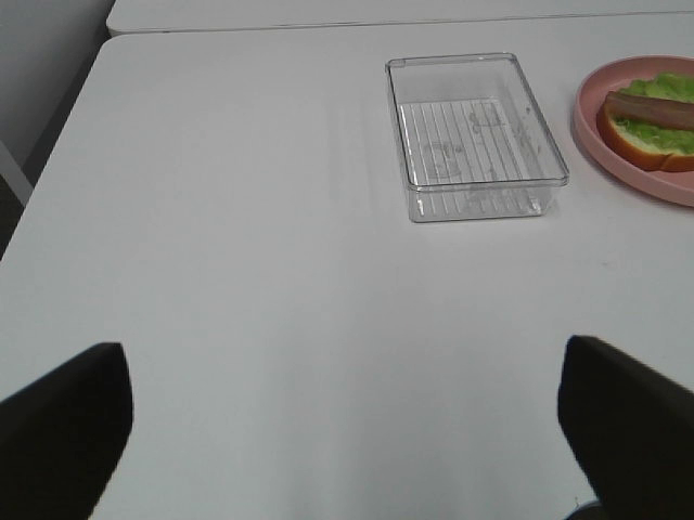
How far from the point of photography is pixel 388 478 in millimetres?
339

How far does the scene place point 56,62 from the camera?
2.203 feet

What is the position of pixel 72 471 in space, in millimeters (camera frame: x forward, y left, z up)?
(97, 49, -42)

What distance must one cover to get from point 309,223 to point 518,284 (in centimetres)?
18.5

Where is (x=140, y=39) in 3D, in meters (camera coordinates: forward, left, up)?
(0.684, 0.259, 0.250)

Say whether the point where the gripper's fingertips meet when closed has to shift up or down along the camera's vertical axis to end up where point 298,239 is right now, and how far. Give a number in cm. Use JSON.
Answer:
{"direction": "up", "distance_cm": 2.9}

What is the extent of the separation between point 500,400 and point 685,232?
238 millimetres

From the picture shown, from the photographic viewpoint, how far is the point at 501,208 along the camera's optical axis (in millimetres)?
468

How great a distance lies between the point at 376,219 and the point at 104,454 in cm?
38.5

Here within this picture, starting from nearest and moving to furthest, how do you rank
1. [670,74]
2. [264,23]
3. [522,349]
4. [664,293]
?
[522,349]
[664,293]
[670,74]
[264,23]

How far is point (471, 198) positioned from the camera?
0.454 metres

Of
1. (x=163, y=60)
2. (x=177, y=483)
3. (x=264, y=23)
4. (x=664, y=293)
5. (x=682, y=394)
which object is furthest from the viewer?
(x=264, y=23)

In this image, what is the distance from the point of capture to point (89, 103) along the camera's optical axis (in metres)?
0.601

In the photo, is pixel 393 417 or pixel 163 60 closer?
pixel 393 417

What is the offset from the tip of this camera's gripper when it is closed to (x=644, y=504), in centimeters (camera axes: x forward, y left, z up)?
(-2.8, -5.2, -1.4)

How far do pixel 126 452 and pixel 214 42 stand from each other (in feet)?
1.648

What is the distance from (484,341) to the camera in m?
0.399

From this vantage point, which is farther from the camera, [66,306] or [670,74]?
[670,74]

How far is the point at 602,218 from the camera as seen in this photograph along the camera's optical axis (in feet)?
1.561

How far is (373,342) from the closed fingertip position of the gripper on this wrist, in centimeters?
28.5

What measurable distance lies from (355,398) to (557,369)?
0.146 metres

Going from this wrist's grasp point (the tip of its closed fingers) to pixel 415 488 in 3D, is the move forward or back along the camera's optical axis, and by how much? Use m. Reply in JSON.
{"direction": "forward", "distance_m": 0.214}

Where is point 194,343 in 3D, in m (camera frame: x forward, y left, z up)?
(0.403, 0.113, -0.081)

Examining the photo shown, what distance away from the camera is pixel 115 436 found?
0.112 meters

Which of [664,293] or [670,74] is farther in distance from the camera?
[670,74]

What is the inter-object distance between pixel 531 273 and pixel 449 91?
0.788ft

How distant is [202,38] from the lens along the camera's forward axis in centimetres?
68.2
